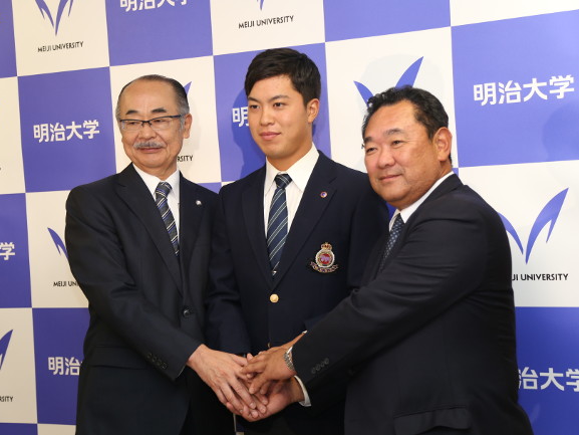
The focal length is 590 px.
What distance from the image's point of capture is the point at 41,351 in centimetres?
310

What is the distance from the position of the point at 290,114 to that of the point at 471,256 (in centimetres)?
93

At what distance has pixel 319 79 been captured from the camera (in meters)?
2.37

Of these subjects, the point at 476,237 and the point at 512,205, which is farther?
the point at 512,205

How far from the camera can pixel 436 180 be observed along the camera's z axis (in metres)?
1.89

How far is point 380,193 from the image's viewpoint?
6.30 feet

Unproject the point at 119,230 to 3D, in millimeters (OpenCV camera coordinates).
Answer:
(-641, 49, 2229)

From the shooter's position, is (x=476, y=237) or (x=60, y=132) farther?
(x=60, y=132)

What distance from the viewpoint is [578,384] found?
2.46 meters

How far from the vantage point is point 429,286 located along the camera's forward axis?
5.27 feet

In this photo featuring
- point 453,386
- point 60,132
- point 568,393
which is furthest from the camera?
point 60,132

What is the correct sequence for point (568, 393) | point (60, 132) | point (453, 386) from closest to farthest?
point (453, 386) < point (568, 393) < point (60, 132)

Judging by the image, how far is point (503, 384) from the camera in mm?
1688

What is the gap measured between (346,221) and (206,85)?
114 centimetres

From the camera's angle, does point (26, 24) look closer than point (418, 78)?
No

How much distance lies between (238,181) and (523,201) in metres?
1.20

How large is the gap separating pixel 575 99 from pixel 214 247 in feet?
5.21

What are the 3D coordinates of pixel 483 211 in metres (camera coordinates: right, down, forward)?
(0.54, -0.02, 1.66)

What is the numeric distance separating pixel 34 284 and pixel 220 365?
150 cm

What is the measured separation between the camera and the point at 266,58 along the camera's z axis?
227cm

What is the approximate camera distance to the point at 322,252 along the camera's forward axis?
2128 millimetres

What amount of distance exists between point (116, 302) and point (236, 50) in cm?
136

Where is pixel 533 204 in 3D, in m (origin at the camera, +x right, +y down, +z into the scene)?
(1.02, -0.05, 2.49)
